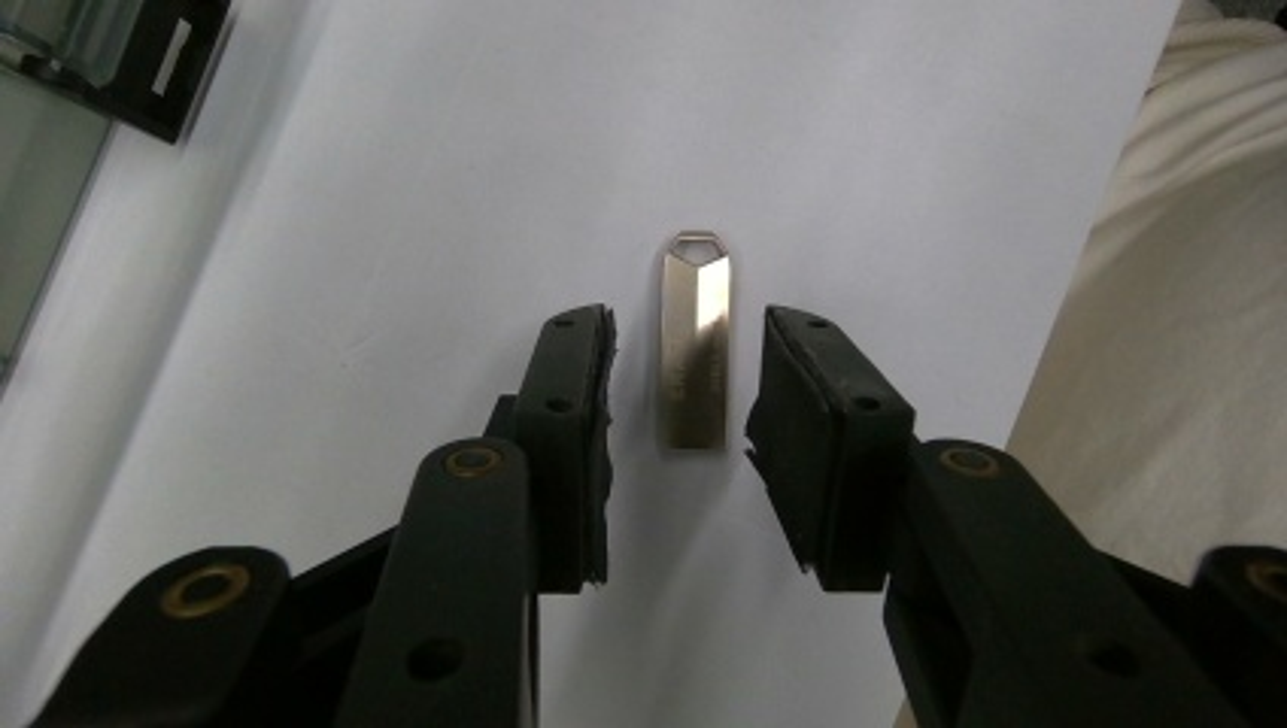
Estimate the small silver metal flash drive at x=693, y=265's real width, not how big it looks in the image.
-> 11 millimeters
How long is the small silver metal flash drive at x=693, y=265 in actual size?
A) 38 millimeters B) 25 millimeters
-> A
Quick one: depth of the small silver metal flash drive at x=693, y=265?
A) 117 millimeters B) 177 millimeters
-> A
